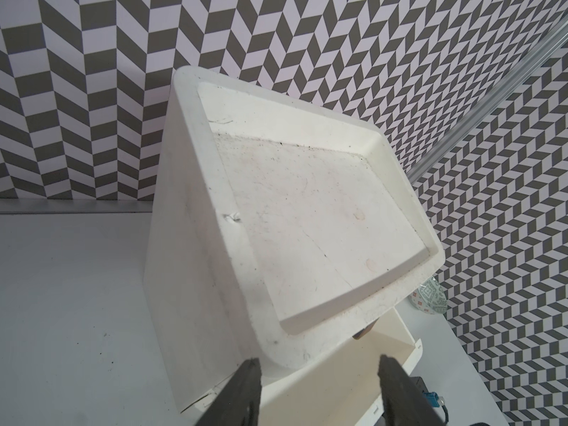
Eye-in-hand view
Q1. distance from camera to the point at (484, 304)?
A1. 59.8 cm

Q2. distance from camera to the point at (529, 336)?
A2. 51.8 cm

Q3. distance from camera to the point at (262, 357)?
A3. 10.9 cm

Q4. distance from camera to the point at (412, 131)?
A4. 59.8 cm

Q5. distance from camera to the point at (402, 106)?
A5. 51.6 cm

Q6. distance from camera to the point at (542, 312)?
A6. 50.0 cm

